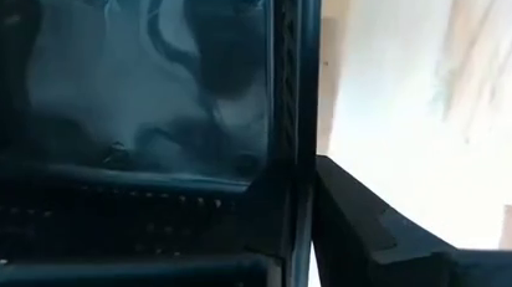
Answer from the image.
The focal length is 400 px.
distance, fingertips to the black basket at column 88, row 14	13.3 cm
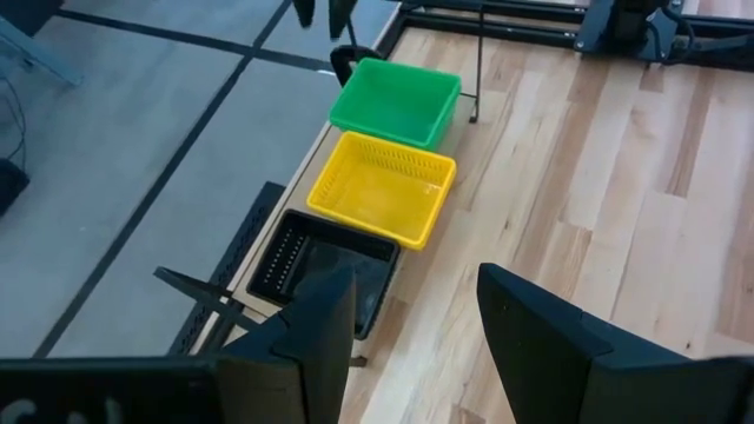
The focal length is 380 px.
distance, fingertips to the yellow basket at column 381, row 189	42.6 cm
